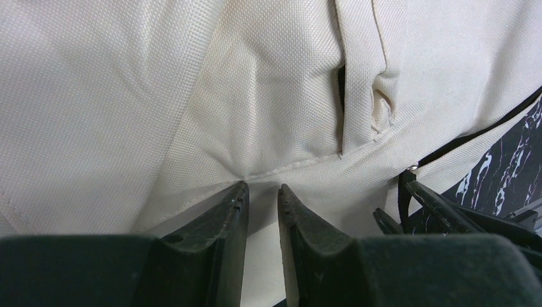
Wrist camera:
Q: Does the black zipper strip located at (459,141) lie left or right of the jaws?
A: right
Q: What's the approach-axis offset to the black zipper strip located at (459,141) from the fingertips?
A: 3.8 cm
